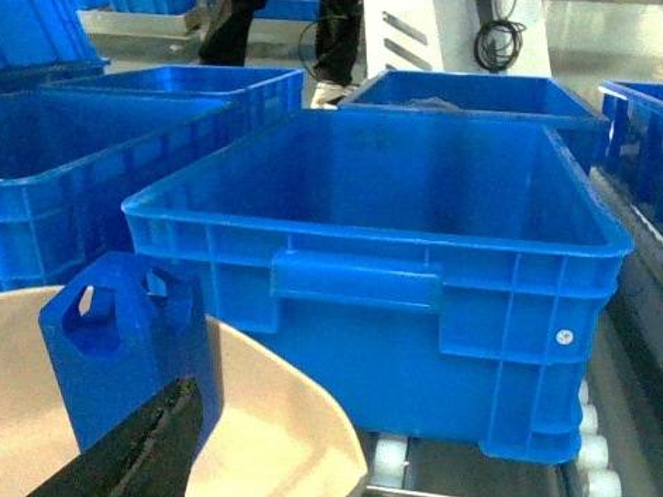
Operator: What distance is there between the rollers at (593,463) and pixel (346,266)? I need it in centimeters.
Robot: 23.5 cm
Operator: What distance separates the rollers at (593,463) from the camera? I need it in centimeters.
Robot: 38.5 cm
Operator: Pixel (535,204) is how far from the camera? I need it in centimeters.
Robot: 63.9 cm
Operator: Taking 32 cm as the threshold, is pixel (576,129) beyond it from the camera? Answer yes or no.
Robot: Yes
